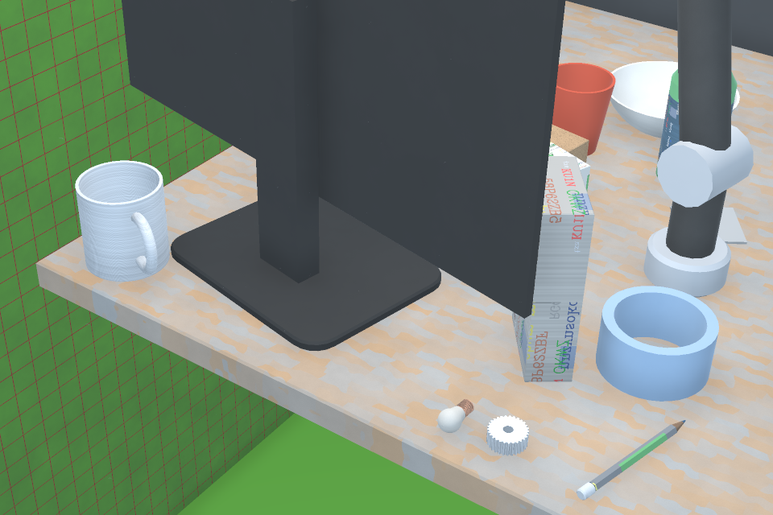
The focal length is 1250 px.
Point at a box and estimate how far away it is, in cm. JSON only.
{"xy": [557, 277], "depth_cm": 97.3}
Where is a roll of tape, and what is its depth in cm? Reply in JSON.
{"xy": [653, 363], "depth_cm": 99.7}
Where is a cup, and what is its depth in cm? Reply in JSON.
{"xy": [582, 105], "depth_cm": 130.3}
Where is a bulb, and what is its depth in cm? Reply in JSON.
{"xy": [454, 416], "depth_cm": 96.9}
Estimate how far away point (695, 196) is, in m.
1.080
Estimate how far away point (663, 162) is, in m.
1.091
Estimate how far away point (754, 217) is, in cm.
125.4
